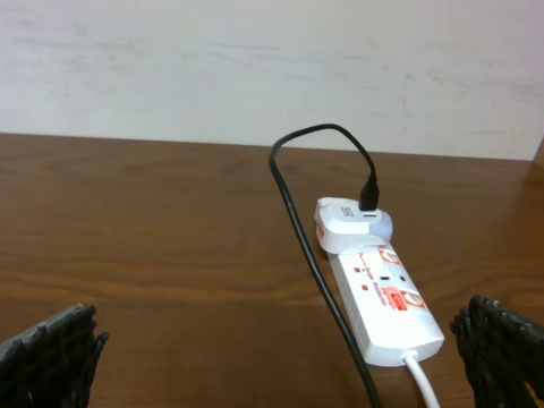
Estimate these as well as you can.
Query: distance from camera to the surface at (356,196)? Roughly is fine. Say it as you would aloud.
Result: Four hundred ninety-four millimetres
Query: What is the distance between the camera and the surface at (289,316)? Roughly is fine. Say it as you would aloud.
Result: Three hundred eight millimetres
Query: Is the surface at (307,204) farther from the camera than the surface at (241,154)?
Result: No
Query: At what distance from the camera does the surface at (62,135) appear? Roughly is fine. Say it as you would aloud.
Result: Five hundred seventy-four millimetres
